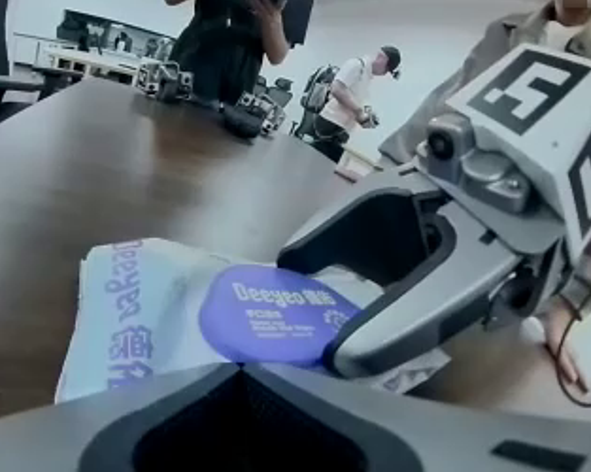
Point [274, 180] sits 45.3 cm from the camera.
Point [304, 240] sits 17.8 cm from the camera.
Point [114, 99] sits 49.5 cm from the camera.
